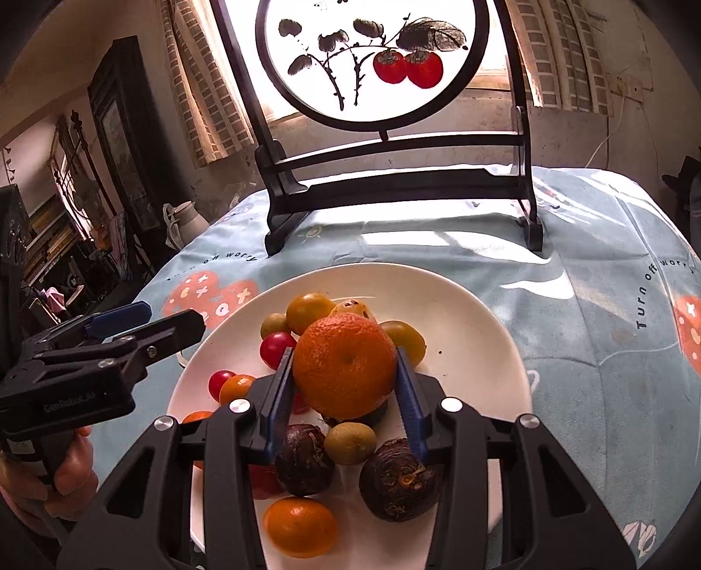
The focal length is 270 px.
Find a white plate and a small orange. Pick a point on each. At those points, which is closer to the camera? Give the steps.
White plate: pixel (473, 357), depth ≈ 16.0 cm
Small orange: pixel (344, 361), depth ≈ 9.8 cm
Comparison: 9.8 < 16.0
Answer: small orange
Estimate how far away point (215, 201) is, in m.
1.30
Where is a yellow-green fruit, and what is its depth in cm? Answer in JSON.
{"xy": [349, 444], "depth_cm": 12.2}
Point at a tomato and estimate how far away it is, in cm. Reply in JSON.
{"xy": [424, 66], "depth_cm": 20.4}
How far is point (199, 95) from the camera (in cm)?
77.4
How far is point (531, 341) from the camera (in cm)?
16.6
